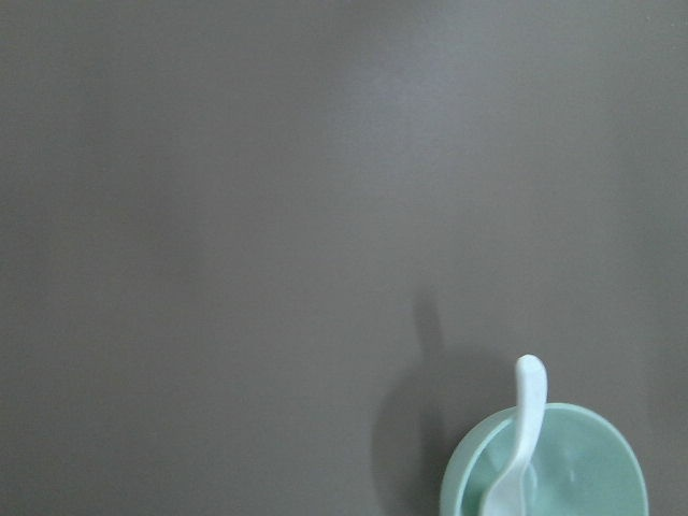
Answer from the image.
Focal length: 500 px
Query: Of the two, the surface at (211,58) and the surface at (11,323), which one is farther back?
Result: the surface at (211,58)
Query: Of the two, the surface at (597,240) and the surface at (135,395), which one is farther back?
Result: the surface at (597,240)
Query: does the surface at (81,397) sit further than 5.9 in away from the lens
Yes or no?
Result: yes
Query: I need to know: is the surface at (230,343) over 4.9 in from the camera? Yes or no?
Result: yes
